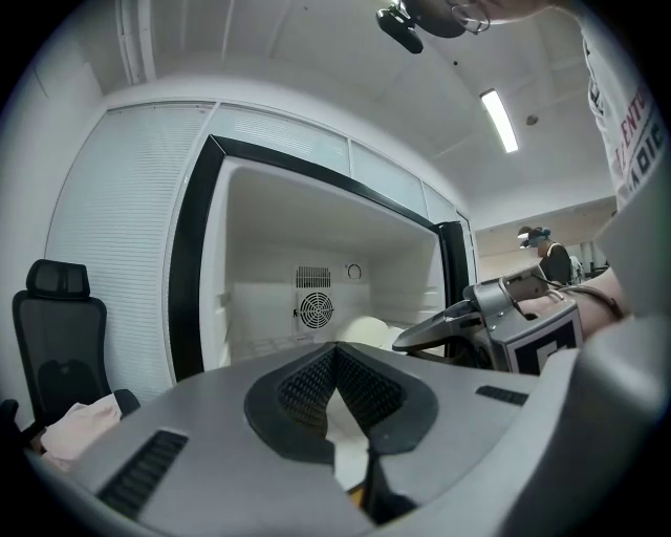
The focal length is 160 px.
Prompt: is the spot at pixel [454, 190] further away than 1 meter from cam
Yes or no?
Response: Yes

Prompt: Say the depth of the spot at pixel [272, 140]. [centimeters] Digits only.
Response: 83.2

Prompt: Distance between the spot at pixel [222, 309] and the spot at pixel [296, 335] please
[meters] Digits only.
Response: 0.210

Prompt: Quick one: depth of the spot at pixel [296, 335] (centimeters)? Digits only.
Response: 30.2

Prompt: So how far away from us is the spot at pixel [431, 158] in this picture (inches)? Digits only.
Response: 77.5

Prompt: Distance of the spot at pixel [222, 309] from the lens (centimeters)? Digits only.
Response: 12.0

